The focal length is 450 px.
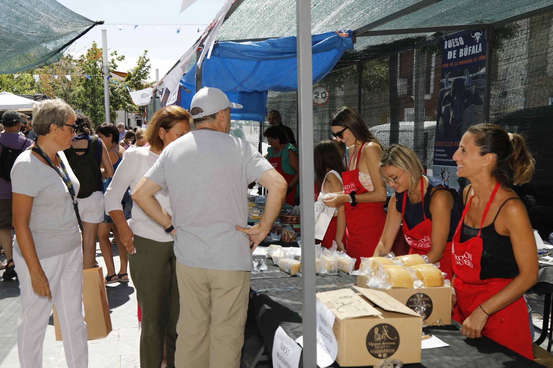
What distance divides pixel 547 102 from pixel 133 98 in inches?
371

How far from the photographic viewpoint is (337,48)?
4.02m

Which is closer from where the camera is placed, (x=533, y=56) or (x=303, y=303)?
(x=303, y=303)

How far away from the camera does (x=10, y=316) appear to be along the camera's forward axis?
14.3ft

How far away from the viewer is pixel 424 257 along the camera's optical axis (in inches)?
95.7

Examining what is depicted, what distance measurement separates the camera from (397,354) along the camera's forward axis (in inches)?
62.5

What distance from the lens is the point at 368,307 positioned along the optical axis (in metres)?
1.64

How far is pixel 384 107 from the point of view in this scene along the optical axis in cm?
757

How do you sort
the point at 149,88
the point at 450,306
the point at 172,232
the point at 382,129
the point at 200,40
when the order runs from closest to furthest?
the point at 450,306
the point at 172,232
the point at 200,40
the point at 382,129
the point at 149,88

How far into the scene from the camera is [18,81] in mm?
29281

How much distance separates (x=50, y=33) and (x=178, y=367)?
3.96 m

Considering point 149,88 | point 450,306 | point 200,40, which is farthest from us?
point 149,88

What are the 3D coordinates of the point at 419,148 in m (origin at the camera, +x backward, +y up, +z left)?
(-6.75, 0.54, -2.15)

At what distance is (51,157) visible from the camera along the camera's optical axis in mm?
2619

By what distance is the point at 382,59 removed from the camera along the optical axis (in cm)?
754

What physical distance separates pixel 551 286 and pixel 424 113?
4.15m

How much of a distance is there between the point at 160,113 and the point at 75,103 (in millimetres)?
25384

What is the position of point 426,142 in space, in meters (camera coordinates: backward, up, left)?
(-6.58, 0.62, -2.20)

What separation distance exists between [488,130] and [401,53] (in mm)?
5332

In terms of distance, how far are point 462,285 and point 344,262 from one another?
30.2 inches

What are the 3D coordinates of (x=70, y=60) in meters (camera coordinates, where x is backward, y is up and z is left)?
(-25.48, 7.00, 11.71)

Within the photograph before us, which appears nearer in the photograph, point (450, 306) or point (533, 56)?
point (450, 306)

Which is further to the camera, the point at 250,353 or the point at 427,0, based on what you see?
the point at 427,0
